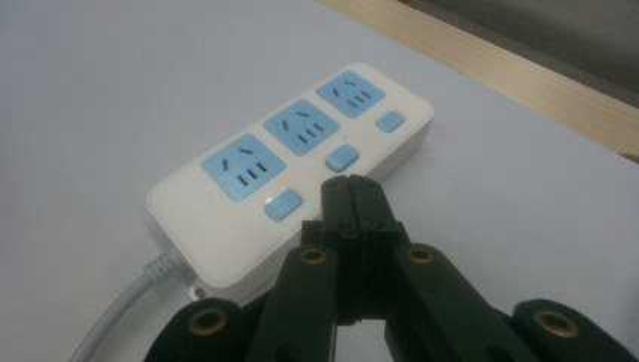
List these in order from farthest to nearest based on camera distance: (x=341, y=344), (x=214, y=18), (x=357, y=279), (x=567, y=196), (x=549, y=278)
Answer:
(x=214, y=18) → (x=567, y=196) → (x=549, y=278) → (x=341, y=344) → (x=357, y=279)

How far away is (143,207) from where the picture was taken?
0.191 metres

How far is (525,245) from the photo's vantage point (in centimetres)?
18.6

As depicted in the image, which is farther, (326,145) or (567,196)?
(567,196)

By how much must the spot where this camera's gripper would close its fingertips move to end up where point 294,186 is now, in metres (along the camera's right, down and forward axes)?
(-0.021, -0.006, 0.057)

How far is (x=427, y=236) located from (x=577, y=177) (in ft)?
0.388

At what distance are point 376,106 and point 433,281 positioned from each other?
15.5 centimetres

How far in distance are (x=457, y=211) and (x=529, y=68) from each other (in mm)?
214

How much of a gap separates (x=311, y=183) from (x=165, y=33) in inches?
8.54

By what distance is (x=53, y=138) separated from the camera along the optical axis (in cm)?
21.7

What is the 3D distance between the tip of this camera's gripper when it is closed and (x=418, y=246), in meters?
0.039

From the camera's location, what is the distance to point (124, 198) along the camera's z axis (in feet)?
0.636

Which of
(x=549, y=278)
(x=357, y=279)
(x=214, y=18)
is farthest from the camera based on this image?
(x=214, y=18)

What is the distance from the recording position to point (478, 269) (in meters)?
0.177

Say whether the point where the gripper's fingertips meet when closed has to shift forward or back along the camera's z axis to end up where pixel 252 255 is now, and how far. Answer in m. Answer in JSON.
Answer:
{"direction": "forward", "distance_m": 0.036}

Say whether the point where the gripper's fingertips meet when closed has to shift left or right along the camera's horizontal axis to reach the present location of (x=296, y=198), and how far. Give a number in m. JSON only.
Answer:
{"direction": "left", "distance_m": 0.020}

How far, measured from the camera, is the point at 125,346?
151 millimetres

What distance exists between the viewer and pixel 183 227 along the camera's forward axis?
0.505 ft

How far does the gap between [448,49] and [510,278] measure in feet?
0.794

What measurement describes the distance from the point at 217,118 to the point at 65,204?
0.345 ft

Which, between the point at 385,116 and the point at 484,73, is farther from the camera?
the point at 484,73

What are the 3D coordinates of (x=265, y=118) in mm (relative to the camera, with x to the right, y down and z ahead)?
(-31, -38, 196)

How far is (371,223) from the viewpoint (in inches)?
3.35

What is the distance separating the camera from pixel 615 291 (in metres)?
0.174

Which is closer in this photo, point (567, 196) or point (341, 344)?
point (341, 344)

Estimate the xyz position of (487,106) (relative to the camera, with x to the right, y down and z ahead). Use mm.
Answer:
(130, -58, 249)

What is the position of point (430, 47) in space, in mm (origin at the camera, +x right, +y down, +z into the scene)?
(113, -135, 327)
